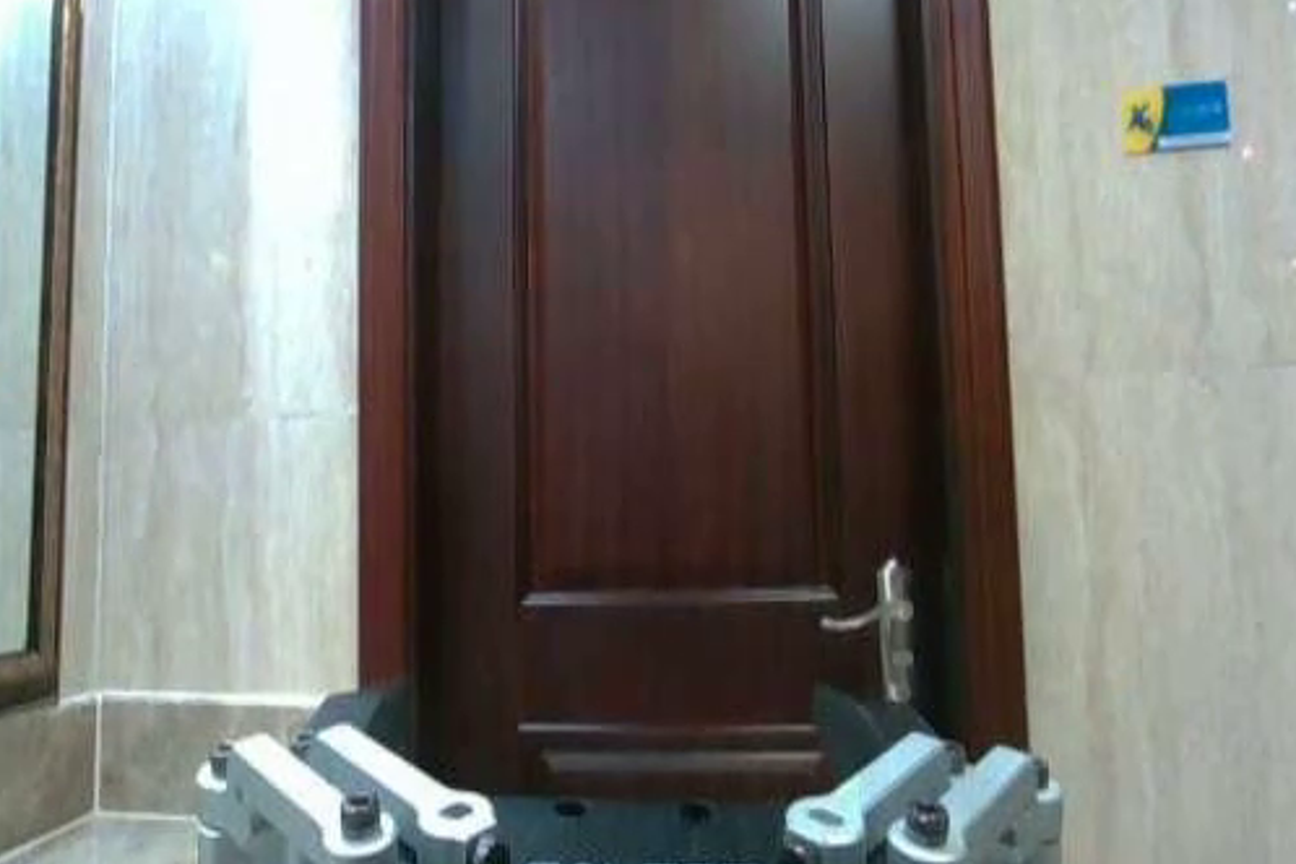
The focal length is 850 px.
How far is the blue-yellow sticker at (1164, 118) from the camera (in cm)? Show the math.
Real span: about 11.9 cm
Edges: (1125, 123), (1228, 111)
Span in the image = sqrt((1228 - 1125)^2 + (123 - 111)^2) = 104 px
Depth = focal length * real span / span in the image = 850 * 11.9 / 104 = 97.3 cm
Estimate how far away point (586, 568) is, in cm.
116.7
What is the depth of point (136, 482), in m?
1.148
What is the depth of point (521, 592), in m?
1.174
